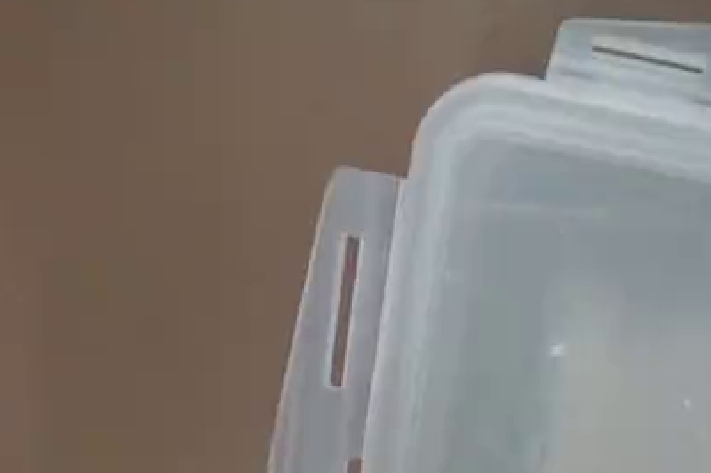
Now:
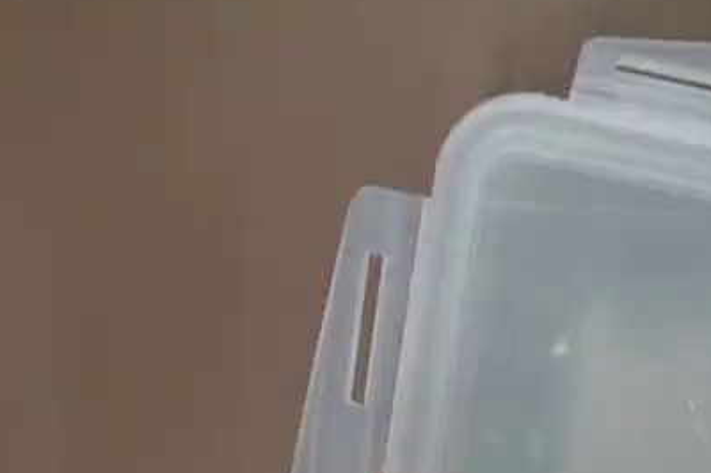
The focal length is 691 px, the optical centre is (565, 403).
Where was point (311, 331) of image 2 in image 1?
[288, 315]
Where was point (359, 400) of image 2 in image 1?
[337, 384]
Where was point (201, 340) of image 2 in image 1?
[175, 325]
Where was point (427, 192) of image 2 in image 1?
[404, 174]
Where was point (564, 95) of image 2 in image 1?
[541, 75]
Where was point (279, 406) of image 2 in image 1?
[256, 391]
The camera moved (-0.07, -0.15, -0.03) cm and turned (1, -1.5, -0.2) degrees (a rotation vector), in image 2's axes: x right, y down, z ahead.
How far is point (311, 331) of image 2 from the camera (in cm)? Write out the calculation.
In image 1: (288, 315)
Lens distortion: small
With the camera's turn undone = (288, 315) rotated by (-1, 1.5, 0.2) degrees = (310, 327)
Parallax in y = 327 − 331 = -4 px, too small to triangulate
Estimated depth ≈ 28.4 cm
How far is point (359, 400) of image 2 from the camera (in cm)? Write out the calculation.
In image 1: (337, 384)
Lens distortion: small
With the camera's turn undone = (337, 384) rotated by (-1, 1.5, 0.2) degrees = (357, 395)
Parallax in y = 395 − 400 = -5 px, too small to triangulate
Estimated depth ≈ 29.0 cm
